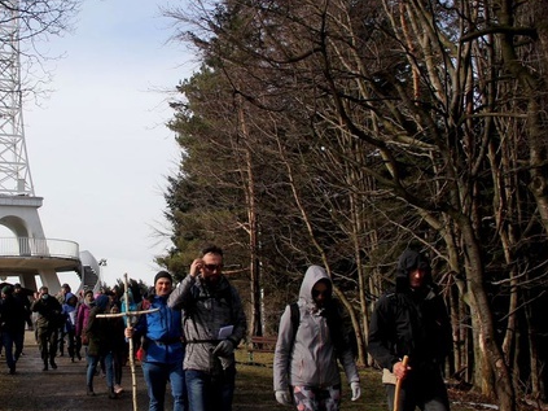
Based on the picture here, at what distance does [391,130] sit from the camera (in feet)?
49.7

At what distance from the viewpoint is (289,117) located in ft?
62.2

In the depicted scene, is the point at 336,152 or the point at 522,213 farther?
the point at 522,213

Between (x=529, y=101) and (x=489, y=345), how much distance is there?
11.1ft

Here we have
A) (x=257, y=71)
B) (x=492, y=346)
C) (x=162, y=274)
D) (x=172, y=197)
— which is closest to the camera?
(x=162, y=274)

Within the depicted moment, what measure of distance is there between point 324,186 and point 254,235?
4.06m

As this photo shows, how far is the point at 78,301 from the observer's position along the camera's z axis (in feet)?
59.8

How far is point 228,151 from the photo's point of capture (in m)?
26.0

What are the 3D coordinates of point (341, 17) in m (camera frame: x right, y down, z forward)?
(1.25, -3.50, 16.58)

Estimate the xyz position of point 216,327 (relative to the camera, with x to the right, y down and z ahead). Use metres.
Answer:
(-0.48, 1.02, 7.39)

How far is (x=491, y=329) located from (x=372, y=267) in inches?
358

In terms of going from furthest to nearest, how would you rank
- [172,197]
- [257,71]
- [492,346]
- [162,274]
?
[172,197] > [257,71] > [492,346] > [162,274]

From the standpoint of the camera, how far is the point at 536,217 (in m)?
16.0

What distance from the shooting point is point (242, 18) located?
43.7 feet

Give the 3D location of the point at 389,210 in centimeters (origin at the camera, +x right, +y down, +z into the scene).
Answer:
(253, 11, 1973)

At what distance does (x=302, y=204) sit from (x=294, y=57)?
11.3 m

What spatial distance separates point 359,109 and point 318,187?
3.35 m

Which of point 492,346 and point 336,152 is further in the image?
point 336,152

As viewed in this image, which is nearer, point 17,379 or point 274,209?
point 17,379

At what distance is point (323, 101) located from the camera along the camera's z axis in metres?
16.8

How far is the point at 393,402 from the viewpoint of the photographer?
283 inches

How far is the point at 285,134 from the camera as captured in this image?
72.4ft

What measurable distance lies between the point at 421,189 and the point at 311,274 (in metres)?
10.7
